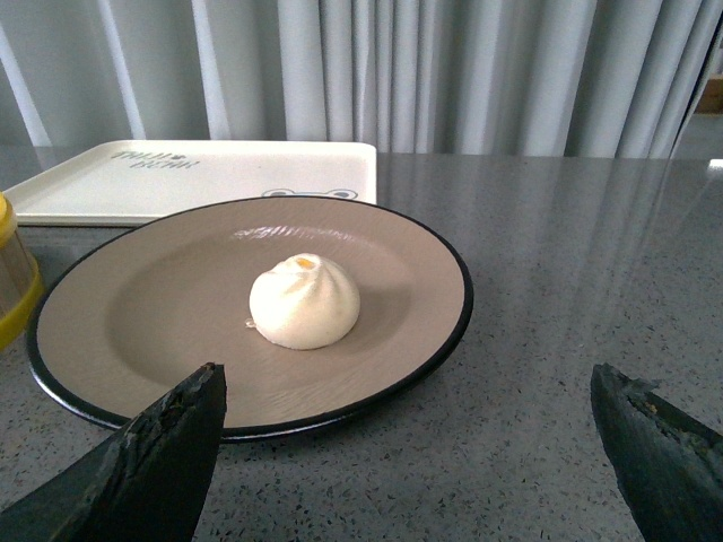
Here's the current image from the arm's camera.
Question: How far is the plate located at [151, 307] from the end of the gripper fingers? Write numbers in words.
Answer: Twenty-two centimetres

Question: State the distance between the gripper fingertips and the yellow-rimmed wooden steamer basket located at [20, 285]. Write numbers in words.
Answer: Thirty centimetres

